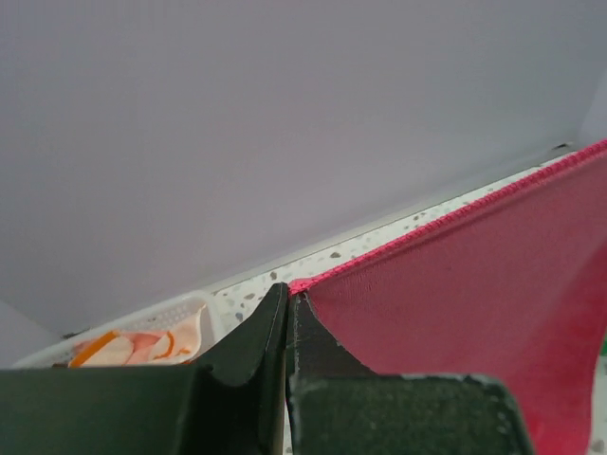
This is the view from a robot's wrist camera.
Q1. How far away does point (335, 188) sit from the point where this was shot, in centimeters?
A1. 70.0cm

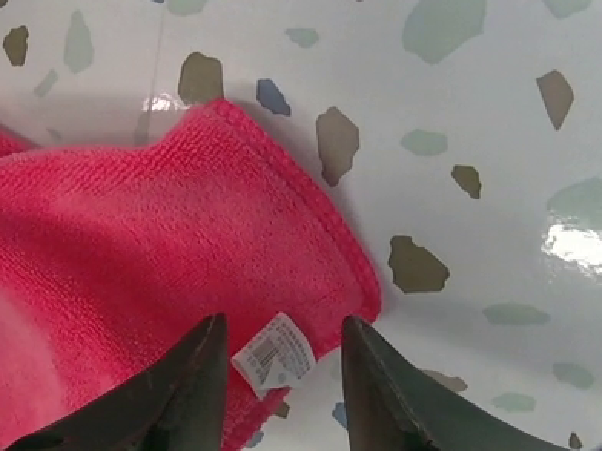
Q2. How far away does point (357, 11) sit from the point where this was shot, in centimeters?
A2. 15.1cm

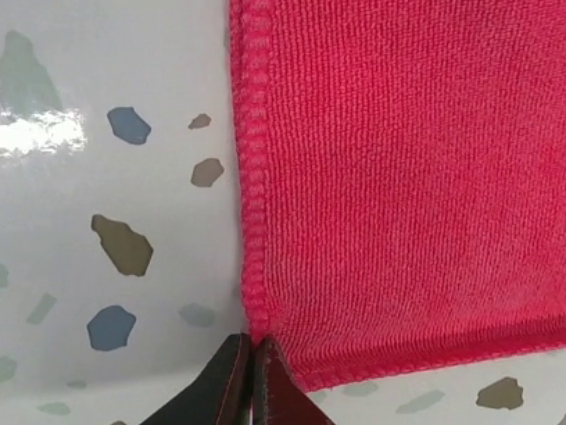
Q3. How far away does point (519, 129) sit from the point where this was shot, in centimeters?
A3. 14.0cm

